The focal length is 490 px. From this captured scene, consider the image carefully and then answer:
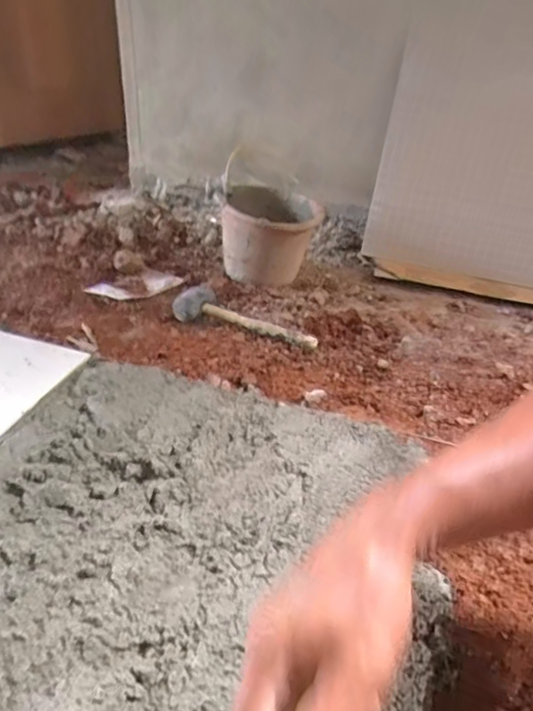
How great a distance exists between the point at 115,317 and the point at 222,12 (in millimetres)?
914

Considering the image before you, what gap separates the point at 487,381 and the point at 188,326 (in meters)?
0.605

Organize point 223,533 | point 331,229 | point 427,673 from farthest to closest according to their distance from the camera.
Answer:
1. point 331,229
2. point 223,533
3. point 427,673

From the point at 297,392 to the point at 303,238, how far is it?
0.451m

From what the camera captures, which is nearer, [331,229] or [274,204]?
[274,204]

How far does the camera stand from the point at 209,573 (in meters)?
0.546

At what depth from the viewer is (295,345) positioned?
3.155ft

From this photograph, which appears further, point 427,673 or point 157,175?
point 157,175

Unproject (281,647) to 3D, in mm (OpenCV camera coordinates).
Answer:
(7, 130, 217)

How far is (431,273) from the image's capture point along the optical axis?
50.53 inches

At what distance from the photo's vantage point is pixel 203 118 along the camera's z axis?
5.123 ft

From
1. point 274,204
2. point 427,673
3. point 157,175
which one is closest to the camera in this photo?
point 427,673

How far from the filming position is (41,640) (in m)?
0.479

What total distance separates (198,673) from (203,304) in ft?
2.279

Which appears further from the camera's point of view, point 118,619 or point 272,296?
point 272,296

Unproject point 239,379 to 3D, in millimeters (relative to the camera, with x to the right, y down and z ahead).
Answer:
(-48, 43, 870)

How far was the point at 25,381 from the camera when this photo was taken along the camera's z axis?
795 mm

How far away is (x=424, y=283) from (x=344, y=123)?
1.920ft

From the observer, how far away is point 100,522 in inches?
23.39

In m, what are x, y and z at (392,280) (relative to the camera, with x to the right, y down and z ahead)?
(0.334, -0.199, 1.288)

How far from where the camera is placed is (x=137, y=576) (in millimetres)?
533

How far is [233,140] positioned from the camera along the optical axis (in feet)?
5.326

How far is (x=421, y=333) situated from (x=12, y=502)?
0.833 metres
